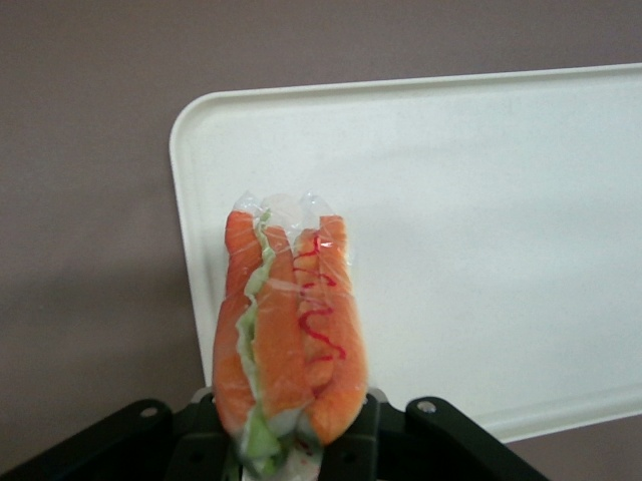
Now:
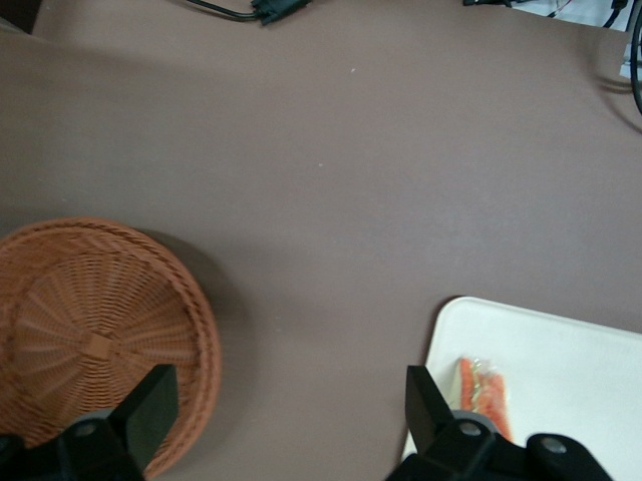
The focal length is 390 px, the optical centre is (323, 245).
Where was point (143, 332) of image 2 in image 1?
out of view
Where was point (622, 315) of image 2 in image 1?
[476, 58]
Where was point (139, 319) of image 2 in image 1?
out of view
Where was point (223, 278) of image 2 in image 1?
out of view
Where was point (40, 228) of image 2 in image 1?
out of view
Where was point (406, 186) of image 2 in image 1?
out of view
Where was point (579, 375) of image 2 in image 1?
[444, 178]
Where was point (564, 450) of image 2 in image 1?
on the gripper
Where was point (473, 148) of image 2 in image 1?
out of view
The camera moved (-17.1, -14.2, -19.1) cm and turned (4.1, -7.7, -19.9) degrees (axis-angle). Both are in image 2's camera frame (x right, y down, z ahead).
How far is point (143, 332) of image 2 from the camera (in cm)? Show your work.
In image 1: out of view, so can't triangulate
Estimated depth ≈ 43.9 cm
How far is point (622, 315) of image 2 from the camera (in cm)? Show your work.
In image 1: (476, 58)
Lens distortion: small
With the camera's turn undone = (476, 58) rotated by (-4.1, 7.7, 19.9) degrees = (588, 153)
Disparity in y = 153 - 315 = -162 px
Pixels from centre = 153 - 245 = -92 px
Depth = (focal length · move down - pixels from centre · move ahead) / disparity = (390 · (-14.2) - (-92) · (-19.1)) / (-162) = (-5538 - 1757.2) / (-162) = -7295.2 / (-162) = 45.0 cm
